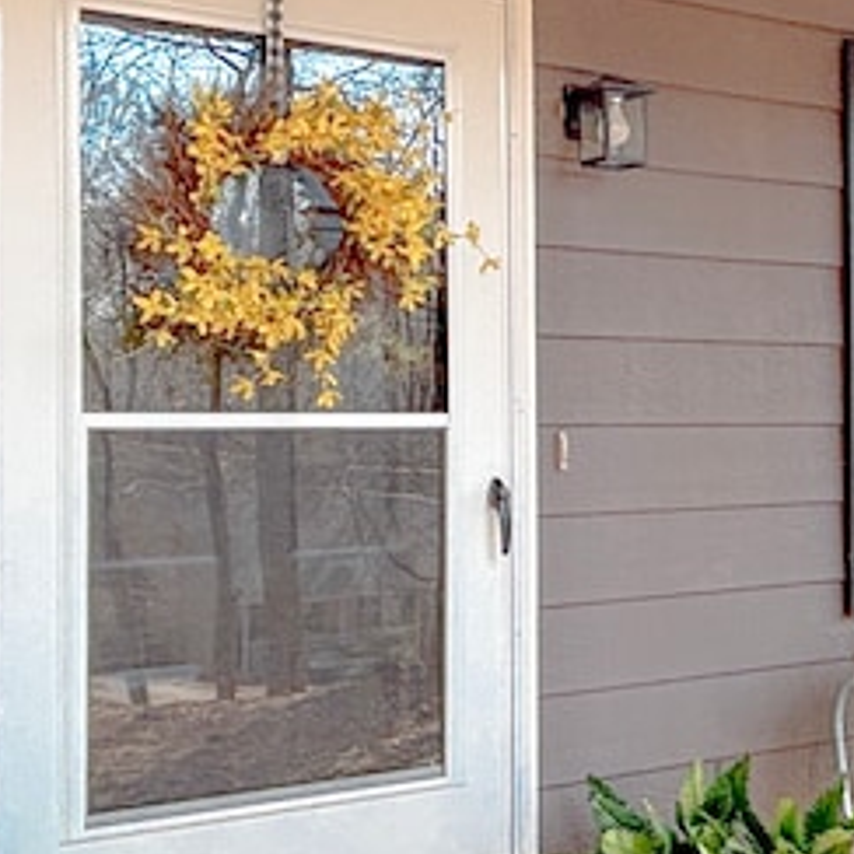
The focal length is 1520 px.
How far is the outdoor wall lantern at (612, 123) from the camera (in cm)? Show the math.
Endpoints: (606, 76), (606, 171)
True size ~ 18.4 cm
Apparent size = 171 - 76 = 95 px
Distance from the camera = focal length * true size / apparent size = 1520 * 18.4 / 95 = 294.4 cm
